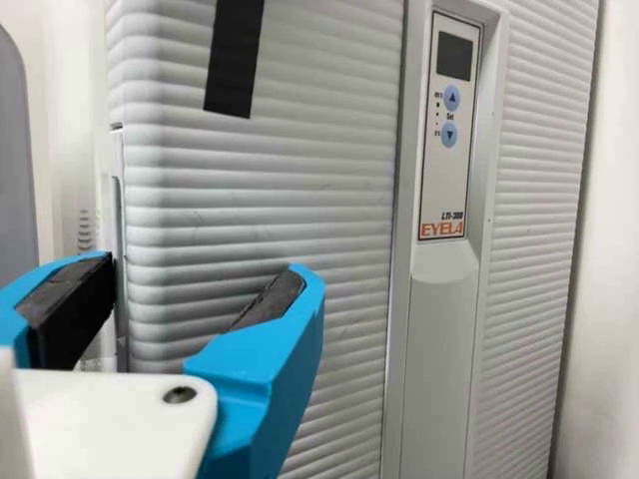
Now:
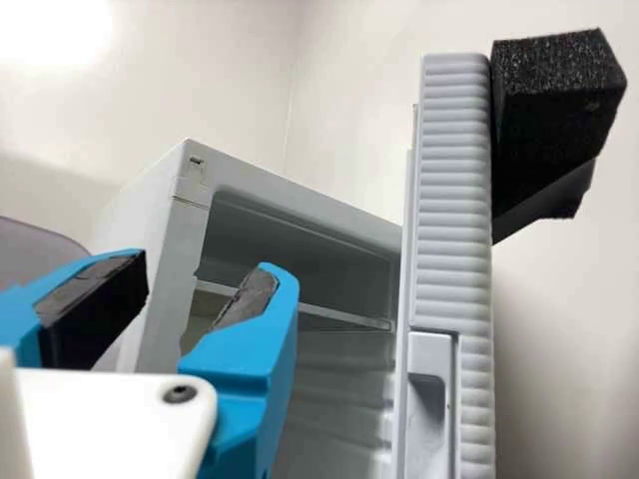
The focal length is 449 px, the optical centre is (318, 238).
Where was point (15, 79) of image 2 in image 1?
out of view
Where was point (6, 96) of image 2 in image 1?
out of view
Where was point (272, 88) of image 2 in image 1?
out of view
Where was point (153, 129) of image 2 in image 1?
out of view
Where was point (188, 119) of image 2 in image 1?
out of view
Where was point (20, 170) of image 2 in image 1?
out of view
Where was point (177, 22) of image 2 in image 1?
out of view
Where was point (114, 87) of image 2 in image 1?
out of view
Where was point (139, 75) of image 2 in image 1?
out of view
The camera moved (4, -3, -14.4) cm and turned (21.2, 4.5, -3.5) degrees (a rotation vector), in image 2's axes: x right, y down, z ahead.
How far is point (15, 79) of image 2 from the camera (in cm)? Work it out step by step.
Same point in image 1: out of view, so can't triangulate
Depth by eye ~ 58.7 cm
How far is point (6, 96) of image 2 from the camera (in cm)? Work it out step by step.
Same point in image 1: out of view, so can't triangulate
Depth by eye ~ 57.9 cm
